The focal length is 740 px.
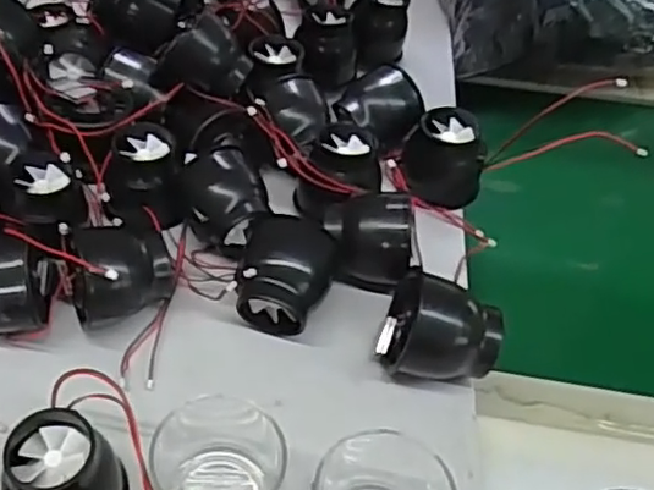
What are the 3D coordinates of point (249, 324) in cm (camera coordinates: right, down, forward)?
(-4.4, 4.5, 42.4)

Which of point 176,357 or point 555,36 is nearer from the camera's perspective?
point 176,357

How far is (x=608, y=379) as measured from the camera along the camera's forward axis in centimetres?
126.6

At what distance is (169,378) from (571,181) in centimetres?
90.4

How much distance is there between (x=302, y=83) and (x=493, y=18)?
0.20 m

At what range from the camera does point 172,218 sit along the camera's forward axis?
0.45m

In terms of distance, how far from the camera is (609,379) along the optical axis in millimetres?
1258

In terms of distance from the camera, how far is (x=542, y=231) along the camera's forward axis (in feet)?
3.99

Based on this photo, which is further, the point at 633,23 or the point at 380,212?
the point at 633,23

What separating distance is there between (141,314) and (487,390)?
208 millimetres

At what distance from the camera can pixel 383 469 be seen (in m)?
0.38

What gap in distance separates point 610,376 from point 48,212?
1.06 m

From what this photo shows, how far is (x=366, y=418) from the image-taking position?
1.333ft

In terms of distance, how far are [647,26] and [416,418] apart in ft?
1.40

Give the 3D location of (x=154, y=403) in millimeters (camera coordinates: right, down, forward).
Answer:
(-92, 85, 391)

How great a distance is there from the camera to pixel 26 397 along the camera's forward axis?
1.244 feet

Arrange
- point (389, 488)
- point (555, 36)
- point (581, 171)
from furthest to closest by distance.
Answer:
1. point (581, 171)
2. point (555, 36)
3. point (389, 488)

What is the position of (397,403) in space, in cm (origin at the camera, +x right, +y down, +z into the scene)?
(3.8, 8.6, 41.3)

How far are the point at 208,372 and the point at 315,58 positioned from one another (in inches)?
10.61

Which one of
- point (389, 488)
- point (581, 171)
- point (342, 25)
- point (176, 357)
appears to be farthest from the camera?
point (581, 171)

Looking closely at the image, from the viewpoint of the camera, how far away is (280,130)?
19.07 inches

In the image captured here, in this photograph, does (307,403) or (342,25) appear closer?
(307,403)

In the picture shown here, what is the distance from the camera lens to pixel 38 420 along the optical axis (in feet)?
1.08
